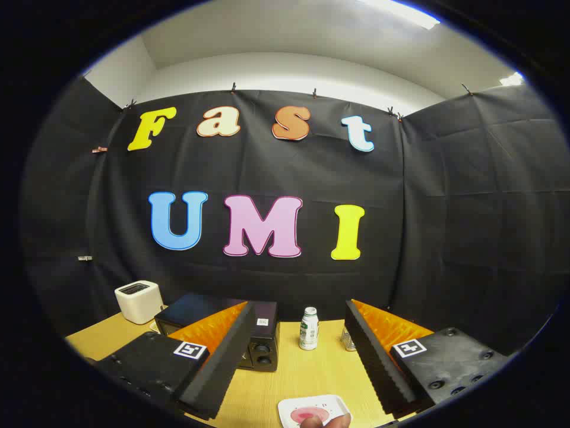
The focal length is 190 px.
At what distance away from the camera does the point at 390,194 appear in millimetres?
923

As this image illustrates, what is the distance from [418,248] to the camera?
840 mm

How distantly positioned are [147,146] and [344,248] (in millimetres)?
1216

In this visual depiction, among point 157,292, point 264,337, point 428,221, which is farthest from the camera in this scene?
point 428,221

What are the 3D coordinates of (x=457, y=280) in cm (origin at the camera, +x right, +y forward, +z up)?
(79.1, 57.8, -35.0)

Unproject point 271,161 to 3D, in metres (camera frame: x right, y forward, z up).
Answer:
(-0.065, 0.868, 0.278)

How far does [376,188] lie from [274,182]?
20.45 inches

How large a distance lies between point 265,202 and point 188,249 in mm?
434

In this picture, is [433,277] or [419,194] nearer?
[433,277]

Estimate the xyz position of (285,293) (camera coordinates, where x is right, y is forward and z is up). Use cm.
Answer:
(-0.5, 82.7, -42.0)

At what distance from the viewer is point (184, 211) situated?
0.817 metres

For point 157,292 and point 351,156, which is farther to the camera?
point 351,156

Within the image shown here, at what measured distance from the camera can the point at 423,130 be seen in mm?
844

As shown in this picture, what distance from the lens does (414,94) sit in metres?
1.036

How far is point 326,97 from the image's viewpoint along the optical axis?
93.2 centimetres

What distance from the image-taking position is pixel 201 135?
847 mm

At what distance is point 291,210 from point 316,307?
1.810ft

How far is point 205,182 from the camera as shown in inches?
32.92

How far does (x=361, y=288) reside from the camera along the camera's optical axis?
86.5cm

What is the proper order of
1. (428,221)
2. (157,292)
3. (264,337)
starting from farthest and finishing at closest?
(428,221) → (157,292) → (264,337)

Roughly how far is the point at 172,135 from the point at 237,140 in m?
0.381

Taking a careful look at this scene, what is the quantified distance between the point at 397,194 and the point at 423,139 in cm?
44.3
